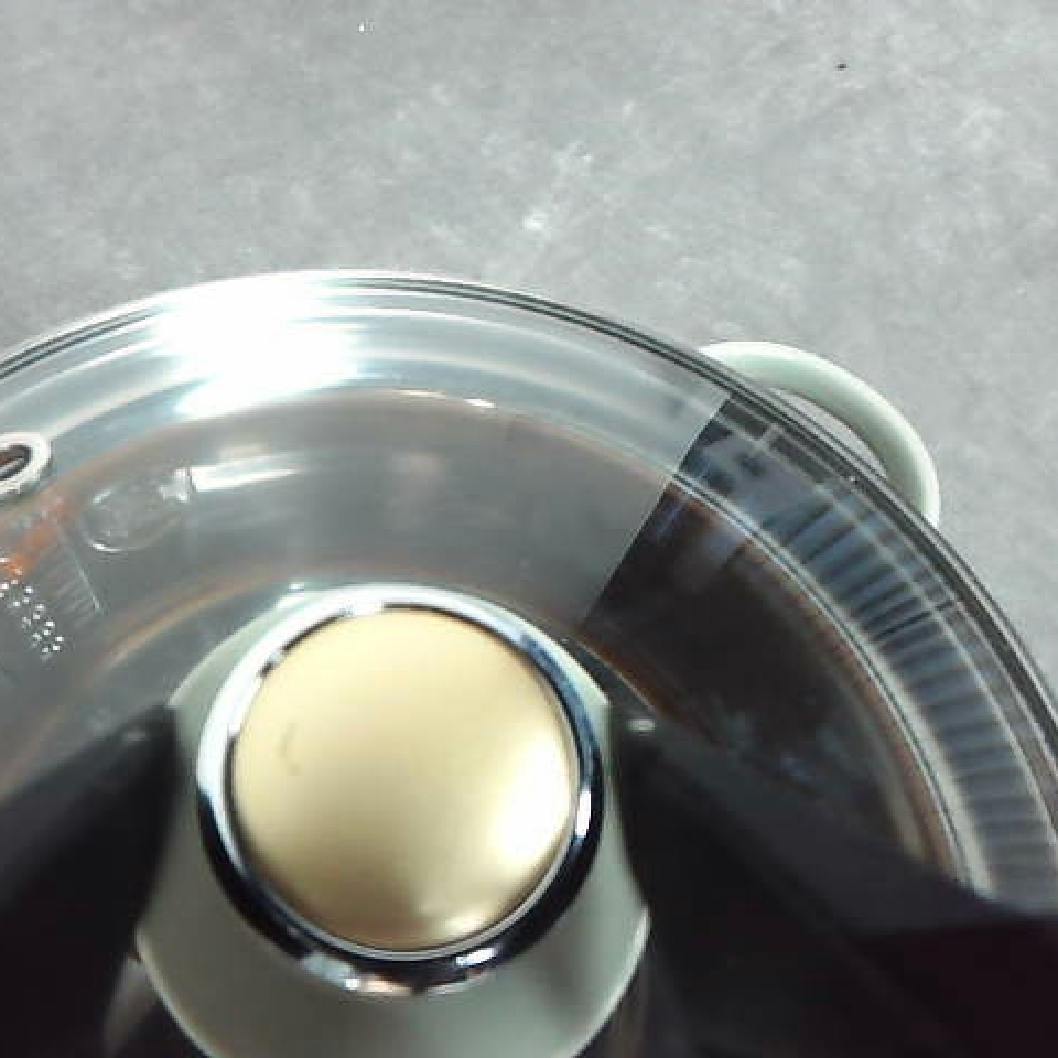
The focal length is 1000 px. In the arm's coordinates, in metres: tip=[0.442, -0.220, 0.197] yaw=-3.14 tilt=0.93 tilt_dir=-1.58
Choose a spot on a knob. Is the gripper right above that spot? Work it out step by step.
Knob: at (408, 772)
Where the gripper would land: (390, 733)
Error right in the image ≈ 0.002 m
Error up in the image ≈ -0.012 m
Image right, in the arm's axes = (cos(yaw), sin(yaw)) = (cos(-3.14), sin(-3.14)) = (-1.000, -0.002)
Image up, in the arm's axes = (-sin(yaw), cos(yaw)) = (0.002, -1.000)
Move = error right × image right + error up × image up = 0.002 × (-1.000, -0.002) + (-0.012) × (0.002, -1.000) = (-0.002, 0.012) m
Goal = tip + move = (0.442, -0.220) + (-0.002, 0.012) = (0.440, -0.208) m
Length of the move = √((-0.002)² + 0.012²) = 0.012 m
Lined up (within 0.02 m)? 0.012 < 0.02, so yes
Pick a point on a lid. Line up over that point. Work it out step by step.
Lid: at (333, 441)
Where the gripper would land: (390, 733)
Error right in the image ≈ -0.011 m
Error up in the image ≈ 0.082 m
Image right, in the arm's axes = (cos(yaw), sin(yaw)) = (cos(-3.14), sin(-3.14)) = (-1.000, -0.002)
Image up, in the arm's axes = (-sin(yaw), cos(yaw)) = (0.002, -1.000)
Move = error right × image right + error up × image up = -0.011 × (-1.000, -0.002) + 0.082 × (0.002, -1.000) = (0.011, -0.082) m
Goal = tip + move = (0.442, -0.220) + (0.011, -0.082) = (0.453, -0.302) m
Length of the move = √(0.011² + (-0.082)²) = 0.083 m
Lined up before the move (within 0.02 m)? 0.083 ≥ 0.02, so no
